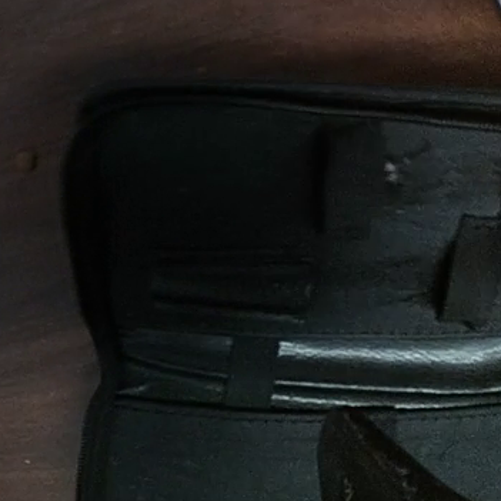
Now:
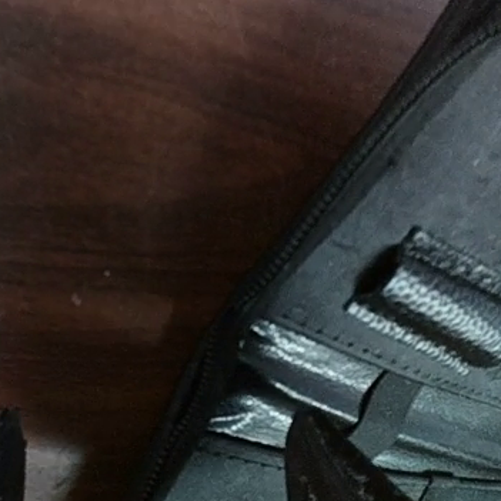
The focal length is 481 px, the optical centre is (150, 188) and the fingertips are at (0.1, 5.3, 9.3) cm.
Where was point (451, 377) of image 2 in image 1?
[293, 327]
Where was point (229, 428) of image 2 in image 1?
[133, 393]
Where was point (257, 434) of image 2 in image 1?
[155, 394]
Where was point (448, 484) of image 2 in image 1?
[385, 415]
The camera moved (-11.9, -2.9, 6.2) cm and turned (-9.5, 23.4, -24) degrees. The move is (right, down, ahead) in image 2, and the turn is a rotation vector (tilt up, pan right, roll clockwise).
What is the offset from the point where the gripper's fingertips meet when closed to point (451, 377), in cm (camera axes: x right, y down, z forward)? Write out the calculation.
Match in image 1: (293, 327)
Lens distortion: too large to triangulate
Depth ≈ 10.7 cm
Right of the camera ≈ 8.2 cm
Down from the camera ≈ 5.2 cm
Offset = (right, down, depth) - fingertips = (8.2, 5.2, 10.7) - (0.1, 5.3, 9.3) = (8.1, -0.1, 1.4) cm
Between the fingers? no
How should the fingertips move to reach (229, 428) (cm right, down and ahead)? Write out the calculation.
Match in image 1: (133, 393)
Lens distortion: noticeable, but triangulation still works here
With the camera's turn undone = (133, 393) rotated by (9.5, -23.4, 24) degrees = (-143, 257)
Disparity in x = -143 - 229 = -372 px
Pixels from centre = -143 - 150 = -293 px
Depth = (focal length * move right - pixels from centre * move ahead) / disparity = (481 * (-11.9) - (-293) * 6.2) / (-372) = (-5723.9 - (-1816.6)) / (-372) = -3907.3 / (-372) = 10.5 cm
Right of the camera ≈ 1.9 cm
Down from the camera ≈ 5.8 cm
Offset = (right, down, depth) - fingertips = (1.9, 5.8, 10.5) - (0.1, 5.3, 9.3) = (1.8, 0.5, 1.2) cm
Between the fingers? maybe
